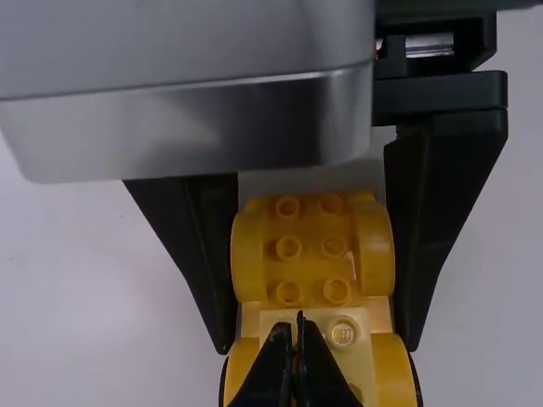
**Question:** Is the spot at 299,297 nearer the camera than the spot at 151,247 is? (yes/no)
**Answer:** yes

**Question:** Is the spot at 507,185 nearer the camera than the spot at 355,301 is? (yes/no)
**Answer:** no

**Question:** The spot at 315,233 — depth? Measure in metres. Leave out the unit.
**Answer:** 0.122

**Question:** How far away does the spot at 293,200 sit from the point where this was shot? Measure in metres. Leave out the unit.
**Answer:** 0.125

**Question:** how far away is the spot at 155,378 from the camera in this shot
Measure in metres. Leave out the unit.
**Answer:** 0.136

